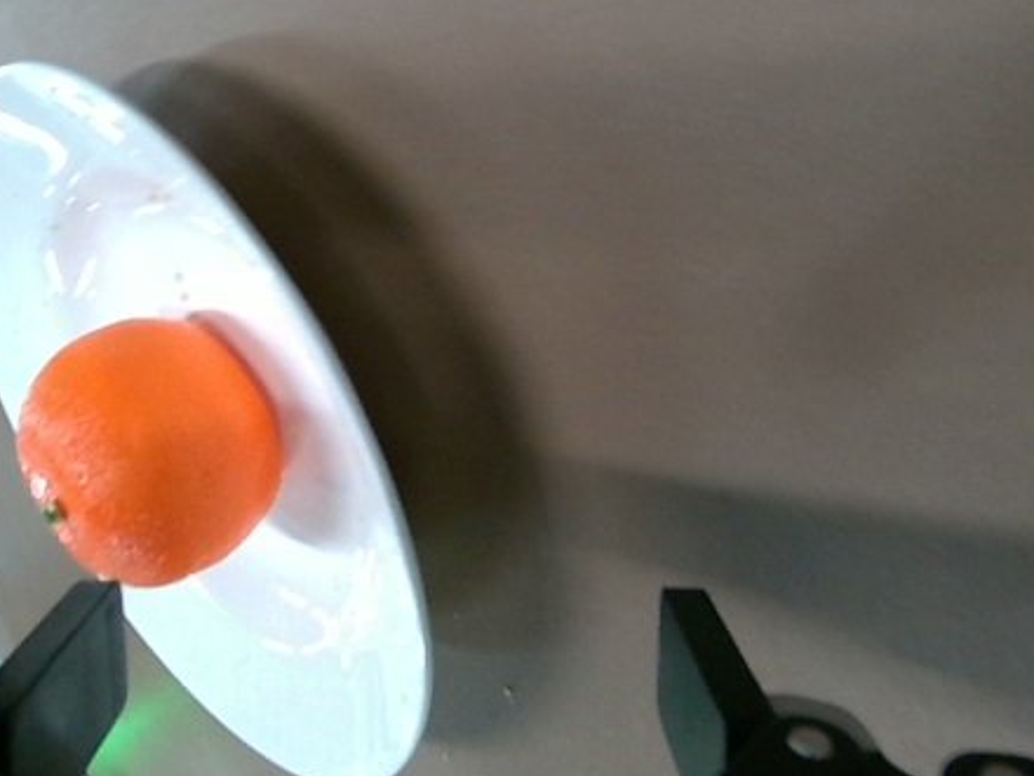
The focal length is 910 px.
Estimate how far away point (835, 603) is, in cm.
15.7
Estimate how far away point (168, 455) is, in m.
0.228
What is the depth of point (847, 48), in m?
0.122
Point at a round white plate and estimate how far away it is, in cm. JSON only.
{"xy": [85, 224], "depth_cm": 28.2}
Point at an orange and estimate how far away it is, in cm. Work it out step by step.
Location: (149, 438)
Opposite edges: (83, 337), (218, 558)
Size in pixels = sqrt((218 - 83)^2 + (558 - 337)^2) = 259 px
Actual size: about 6.9 cm
Depth = focal length * actual size / size in pixels = 910 * 6.9 / 259 = 24.2 cm
